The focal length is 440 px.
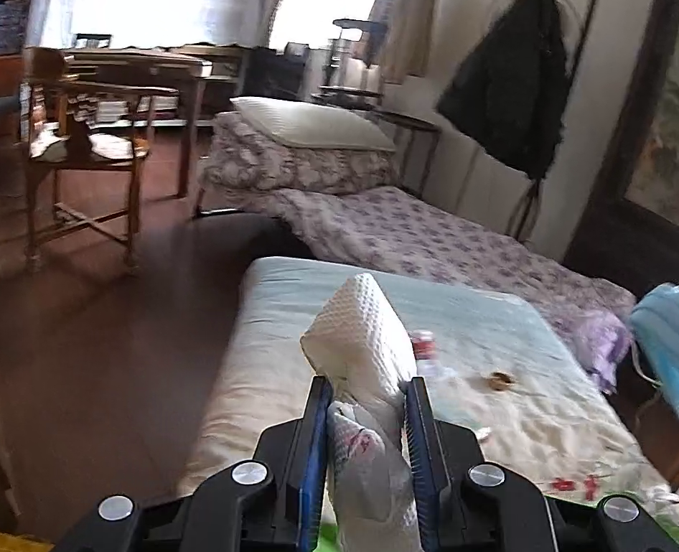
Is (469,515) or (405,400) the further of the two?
(405,400)

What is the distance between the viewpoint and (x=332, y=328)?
0.398 feet

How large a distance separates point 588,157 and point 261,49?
282.5 centimetres

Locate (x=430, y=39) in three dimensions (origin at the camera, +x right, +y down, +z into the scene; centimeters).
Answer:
(45.3, -123.1, 202.7)

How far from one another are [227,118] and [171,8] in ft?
6.495

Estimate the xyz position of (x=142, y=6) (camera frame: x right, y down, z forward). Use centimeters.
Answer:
(-152.6, -203.0, 265.5)

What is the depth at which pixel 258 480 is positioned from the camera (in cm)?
7.6

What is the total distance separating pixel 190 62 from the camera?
1933mm

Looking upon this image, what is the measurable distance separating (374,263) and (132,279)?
2.861ft

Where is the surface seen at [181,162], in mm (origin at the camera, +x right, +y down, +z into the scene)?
(-845, -602, 2206)

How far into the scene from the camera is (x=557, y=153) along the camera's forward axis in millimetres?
1633

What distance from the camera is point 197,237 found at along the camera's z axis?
1.870m

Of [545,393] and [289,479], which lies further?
[545,393]

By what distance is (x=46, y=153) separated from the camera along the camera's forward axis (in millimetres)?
1165

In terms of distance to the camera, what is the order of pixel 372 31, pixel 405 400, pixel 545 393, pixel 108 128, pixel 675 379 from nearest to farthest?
pixel 405 400 → pixel 675 379 → pixel 545 393 → pixel 372 31 → pixel 108 128

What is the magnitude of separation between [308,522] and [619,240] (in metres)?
1.692

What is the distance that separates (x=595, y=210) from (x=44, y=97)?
6.528 ft

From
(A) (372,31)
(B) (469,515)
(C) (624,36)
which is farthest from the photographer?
(A) (372,31)

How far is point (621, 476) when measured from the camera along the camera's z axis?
0.381m

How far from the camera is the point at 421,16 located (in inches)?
75.04

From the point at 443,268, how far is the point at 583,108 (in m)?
0.992

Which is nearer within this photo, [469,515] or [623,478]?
[469,515]

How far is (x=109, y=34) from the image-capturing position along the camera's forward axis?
239.2cm
